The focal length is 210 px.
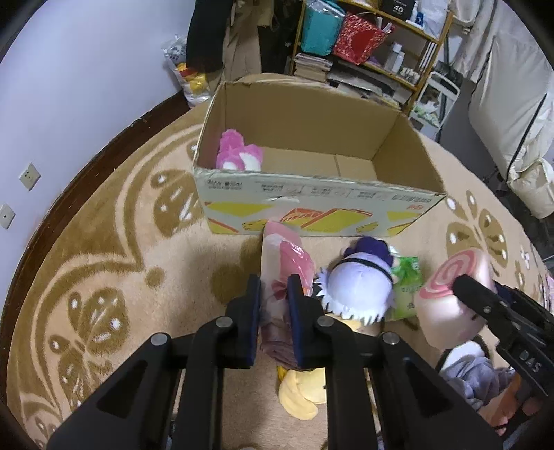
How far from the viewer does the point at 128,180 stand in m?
0.26

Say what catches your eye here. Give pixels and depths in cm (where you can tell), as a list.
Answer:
- yellow plush (301, 394): 13.9 cm
- pink pack (282, 273)
- fluffy pink toy (238, 155): 22.8 cm
- box (311, 204): 18.1 cm
- shiny green pack (408, 287): 20.1 cm
- fuzzy lilac plush (360, 290): 17.5 cm

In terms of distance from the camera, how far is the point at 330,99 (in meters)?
0.22

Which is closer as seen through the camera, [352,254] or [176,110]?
[352,254]

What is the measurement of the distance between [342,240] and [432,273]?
15.7 centimetres

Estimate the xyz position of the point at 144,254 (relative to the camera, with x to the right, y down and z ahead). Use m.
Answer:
(-0.155, 0.034, 0.220)

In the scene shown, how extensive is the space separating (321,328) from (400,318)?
0.566 ft

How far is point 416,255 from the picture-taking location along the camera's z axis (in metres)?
0.26

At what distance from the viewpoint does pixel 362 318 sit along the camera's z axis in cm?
17.4

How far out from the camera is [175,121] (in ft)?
1.14

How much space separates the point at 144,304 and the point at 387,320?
256 millimetres

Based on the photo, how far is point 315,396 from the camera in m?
0.14

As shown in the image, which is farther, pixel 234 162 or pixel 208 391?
pixel 234 162

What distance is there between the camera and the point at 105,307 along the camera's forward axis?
0.560 ft

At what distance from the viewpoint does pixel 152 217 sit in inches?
9.52

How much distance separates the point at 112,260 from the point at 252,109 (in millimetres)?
258

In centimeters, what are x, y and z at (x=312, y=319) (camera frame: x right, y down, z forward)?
(1.6, 3.9, 8.2)

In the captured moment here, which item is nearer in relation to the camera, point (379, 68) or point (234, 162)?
point (234, 162)
